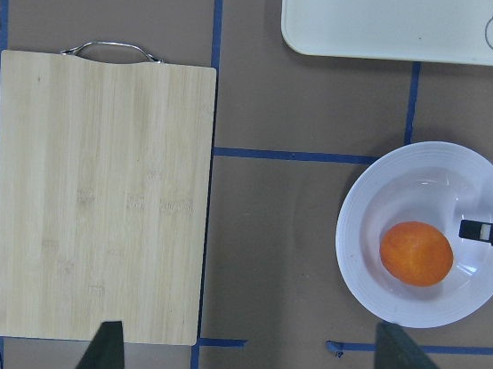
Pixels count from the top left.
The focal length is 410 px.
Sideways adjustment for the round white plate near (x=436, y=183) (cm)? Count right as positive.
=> 25.4
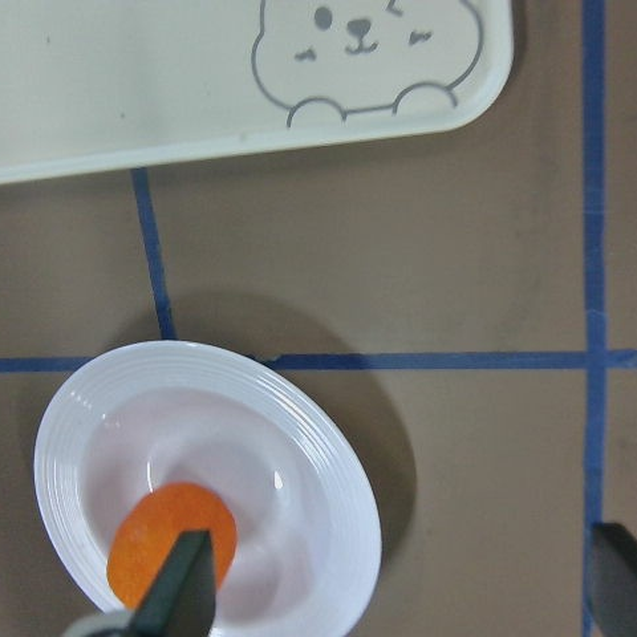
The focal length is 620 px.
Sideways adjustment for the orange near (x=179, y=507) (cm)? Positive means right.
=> -11.3
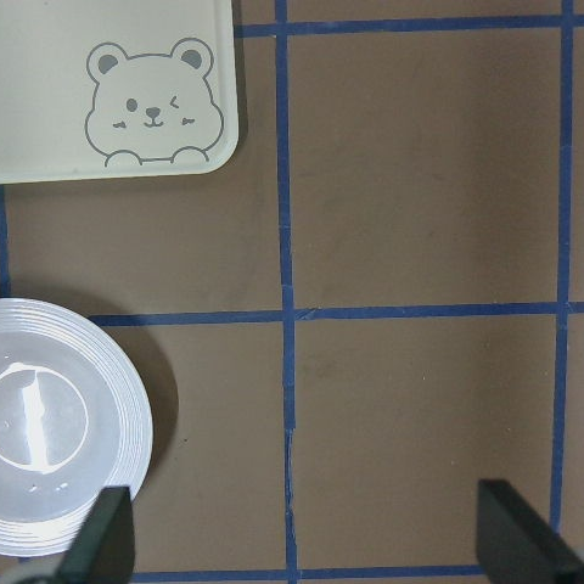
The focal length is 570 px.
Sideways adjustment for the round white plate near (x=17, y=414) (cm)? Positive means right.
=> -22.6
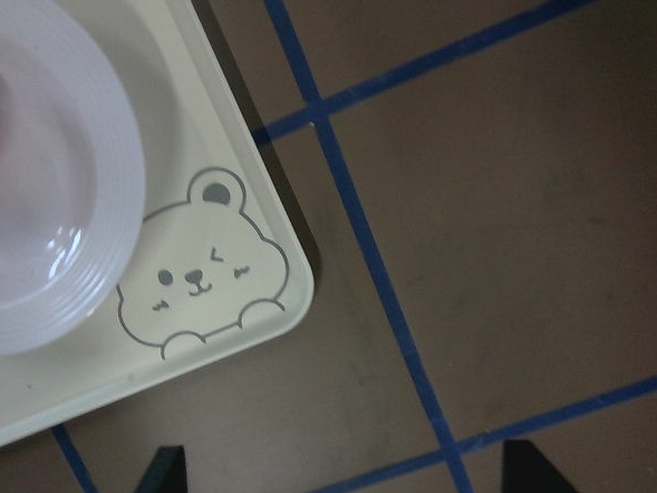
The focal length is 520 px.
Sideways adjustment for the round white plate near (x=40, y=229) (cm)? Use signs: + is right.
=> -17.7
